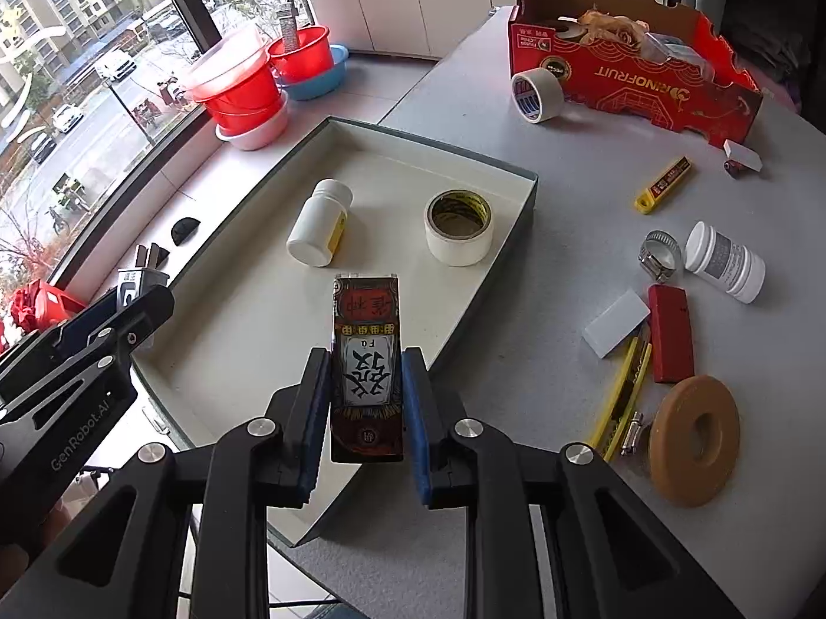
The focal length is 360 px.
If I nudge the yellow cutter seen at <613, 424> closer to the white jar seen at <318, 228>, which way does it travel in the photo, right or left? left
Would shoving the red cardboard box seen at <606, 76> rightward bring it closer to the middle of the picture? no
Which way would a fan aimed from the yellow cutter seen at <613, 424> at the white jar seen at <318, 228> push the air, right or left as seen by the camera? left
In a y-up frame laid over the photo, is the y component of the offset vector from the yellow cutter seen at <613, 424> toward the white jar seen at <318, 228> positive or negative? positive
Is it correct to say that the yellow cutter seen at <613, 424> sits farther from the camera than the white jar seen at <318, 228>? no
